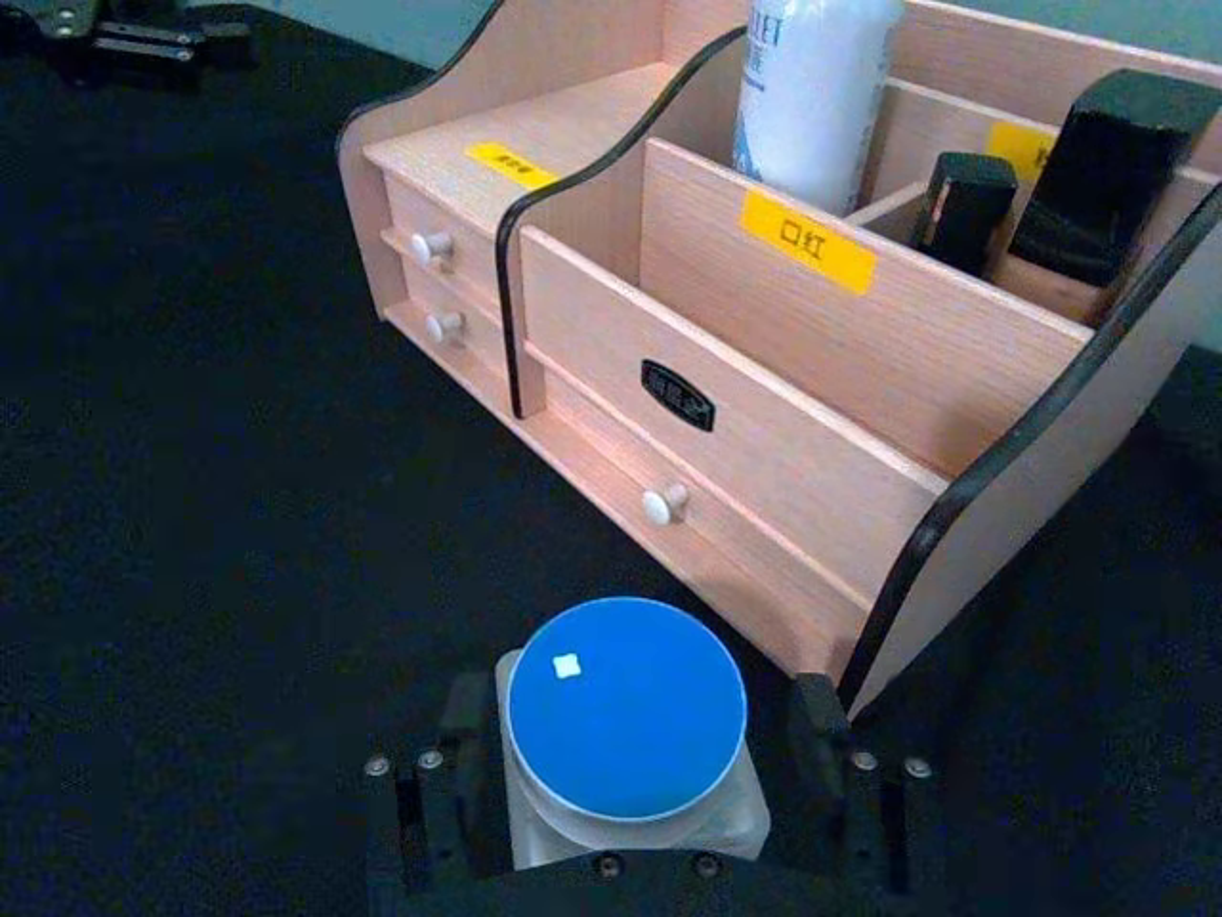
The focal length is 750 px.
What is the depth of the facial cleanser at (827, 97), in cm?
23.0
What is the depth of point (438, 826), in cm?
12.3
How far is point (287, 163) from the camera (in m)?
0.495
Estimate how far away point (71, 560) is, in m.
0.263
